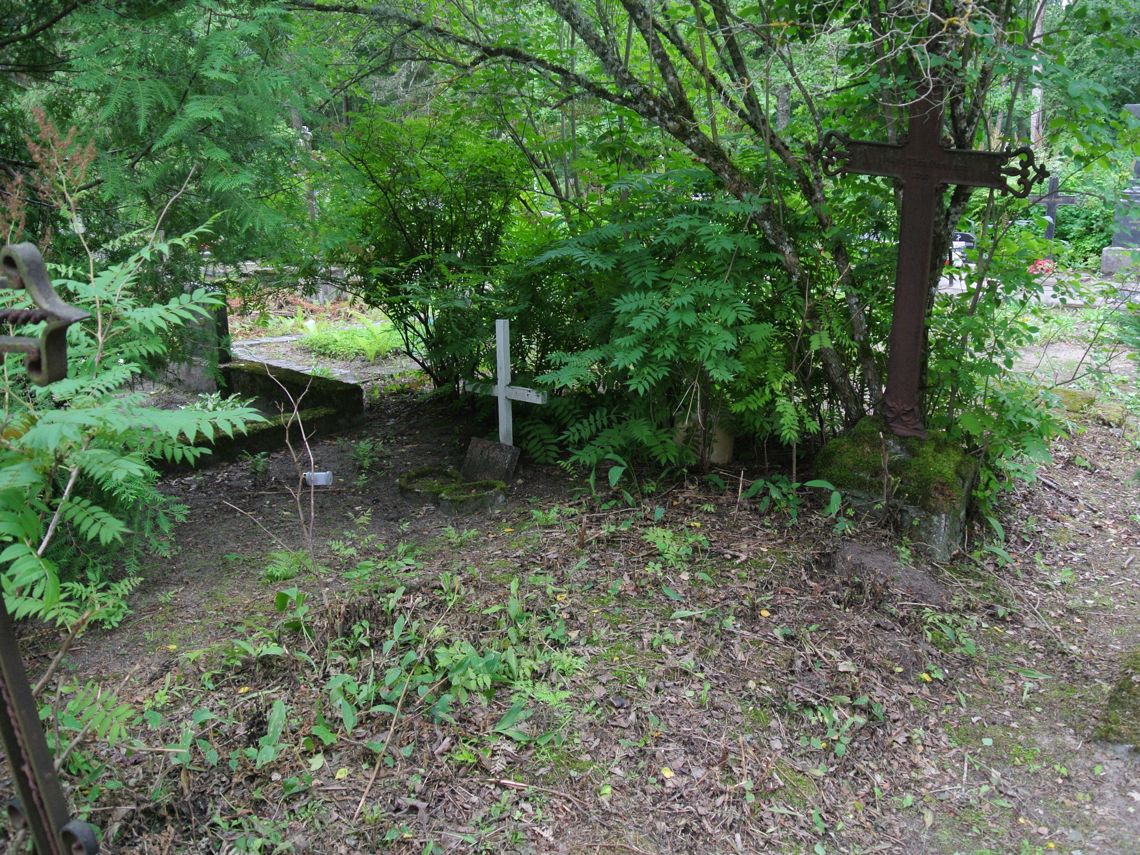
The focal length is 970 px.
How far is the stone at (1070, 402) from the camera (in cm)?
670.8
